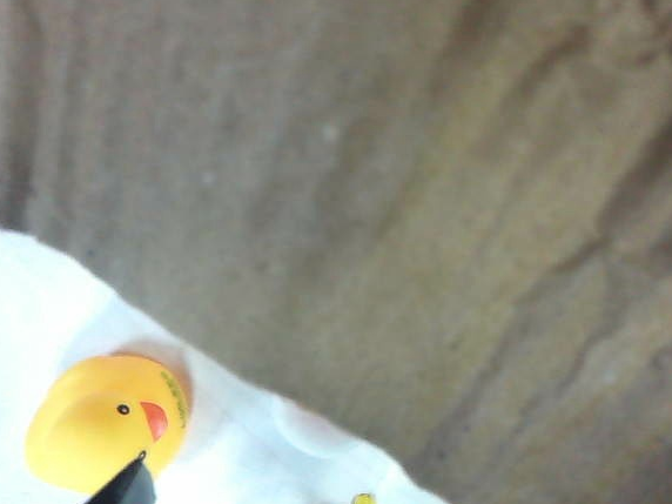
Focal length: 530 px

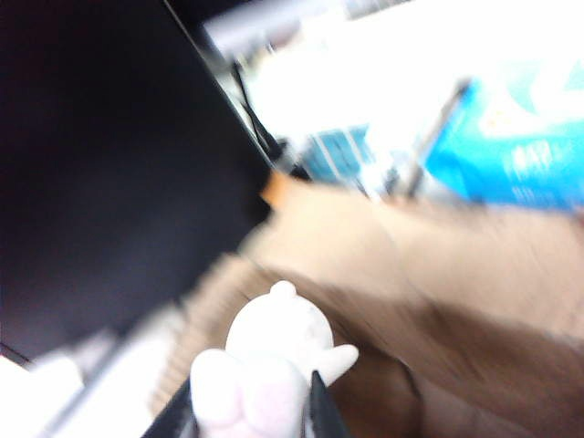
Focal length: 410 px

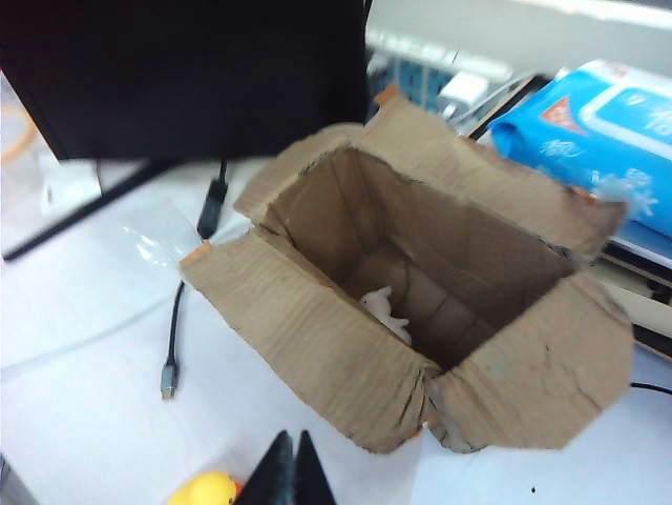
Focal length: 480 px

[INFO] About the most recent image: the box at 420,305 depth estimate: 42.1 cm.
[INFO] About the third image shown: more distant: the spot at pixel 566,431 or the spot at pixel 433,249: The spot at pixel 433,249.
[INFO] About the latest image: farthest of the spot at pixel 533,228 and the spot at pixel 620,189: The spot at pixel 620,189.
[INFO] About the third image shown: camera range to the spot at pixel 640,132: 33.4 cm.
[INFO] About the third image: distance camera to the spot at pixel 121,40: 44.0 cm.
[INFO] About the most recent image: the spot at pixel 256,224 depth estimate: 35.8 cm.
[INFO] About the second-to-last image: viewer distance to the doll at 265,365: 8.5 cm.
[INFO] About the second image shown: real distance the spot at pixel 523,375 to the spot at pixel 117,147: 29.6 cm.
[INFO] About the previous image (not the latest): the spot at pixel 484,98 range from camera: 23.8 cm.
